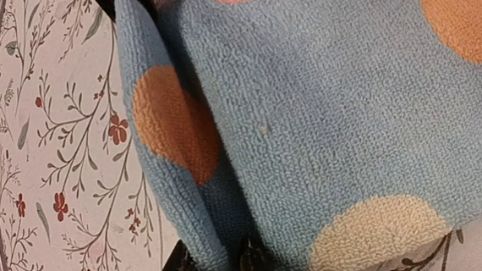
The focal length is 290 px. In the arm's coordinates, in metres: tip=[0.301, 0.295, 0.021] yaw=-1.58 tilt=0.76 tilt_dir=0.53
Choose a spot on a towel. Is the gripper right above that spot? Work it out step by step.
Towel: at (302, 91)
Spot straight below the gripper: (233, 238)
Gap right in the image ~ 0.032 m
Gap up in the image ~ 0.053 m
Image right, in the arm's axes = (cos(yaw), sin(yaw)) = (cos(-1.58), sin(-1.58)) = (-0.009, -1.000)
Image up, in the arm's axes = (-sin(yaw), cos(yaw)) = (1.000, -0.009)
Move = gap right * image right + gap up * image up = 0.032 * (-0.009, -1.000) + 0.053 * (1.000, -0.009) = (0.053, -0.032) m
Goal = tip + move = (0.301, 0.295) + (0.053, -0.032) = (0.354, 0.263) m
Length of the move = sqrt(0.053**2 + (-0.032)**2) = 0.062 m
Lined up (within 0.02 m)? 0.062 >= 0.02, so no
